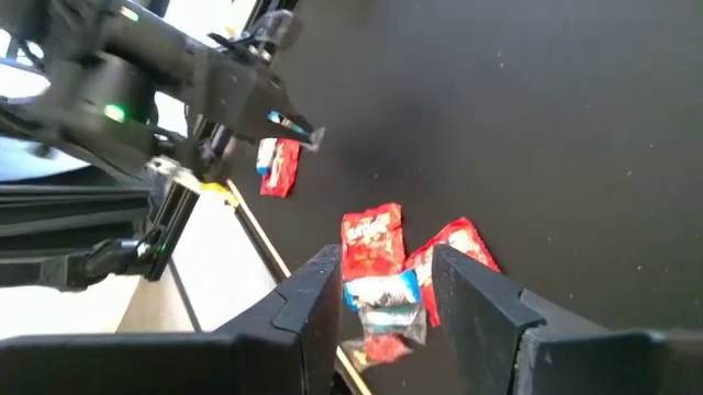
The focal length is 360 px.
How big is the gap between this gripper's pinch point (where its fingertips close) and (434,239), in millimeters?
228

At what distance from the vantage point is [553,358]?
0.051 m

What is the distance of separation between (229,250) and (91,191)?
7.703 ft

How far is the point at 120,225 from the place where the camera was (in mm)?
2479

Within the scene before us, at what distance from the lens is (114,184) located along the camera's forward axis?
8.266 ft

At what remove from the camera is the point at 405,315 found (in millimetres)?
334

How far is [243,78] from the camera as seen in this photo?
0.900 feet

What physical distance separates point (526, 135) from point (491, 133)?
0.030 m

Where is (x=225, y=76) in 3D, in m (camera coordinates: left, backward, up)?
(0.104, -0.278, 0.096)

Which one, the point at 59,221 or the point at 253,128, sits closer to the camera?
the point at 253,128

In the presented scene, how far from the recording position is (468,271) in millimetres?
83

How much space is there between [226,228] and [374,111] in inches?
12.55

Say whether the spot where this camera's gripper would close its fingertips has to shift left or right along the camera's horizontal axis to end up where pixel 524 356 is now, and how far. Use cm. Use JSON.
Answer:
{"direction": "right", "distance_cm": 1.7}

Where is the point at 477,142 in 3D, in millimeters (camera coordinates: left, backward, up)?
(-109, -326, 52)

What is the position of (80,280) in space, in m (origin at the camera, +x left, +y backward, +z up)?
(0.454, -0.575, -0.133)

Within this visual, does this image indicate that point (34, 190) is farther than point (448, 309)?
Yes

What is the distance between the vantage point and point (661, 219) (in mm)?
239

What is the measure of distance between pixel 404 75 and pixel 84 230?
264.6 centimetres

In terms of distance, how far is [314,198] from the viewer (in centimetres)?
45.1

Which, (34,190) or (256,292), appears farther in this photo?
(34,190)

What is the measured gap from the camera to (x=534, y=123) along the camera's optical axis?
0.297 metres

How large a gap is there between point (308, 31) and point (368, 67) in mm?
139

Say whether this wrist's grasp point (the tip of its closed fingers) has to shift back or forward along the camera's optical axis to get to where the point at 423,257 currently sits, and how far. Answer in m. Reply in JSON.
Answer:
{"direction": "forward", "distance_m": 0.217}

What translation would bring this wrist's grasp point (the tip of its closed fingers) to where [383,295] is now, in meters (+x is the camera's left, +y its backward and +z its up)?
(-0.014, -0.239, -0.076)

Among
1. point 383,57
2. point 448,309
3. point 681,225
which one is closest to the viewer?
point 448,309

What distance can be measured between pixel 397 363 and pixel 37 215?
259.1cm

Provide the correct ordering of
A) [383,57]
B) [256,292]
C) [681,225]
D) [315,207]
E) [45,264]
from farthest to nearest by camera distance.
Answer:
[45,264]
[256,292]
[315,207]
[383,57]
[681,225]
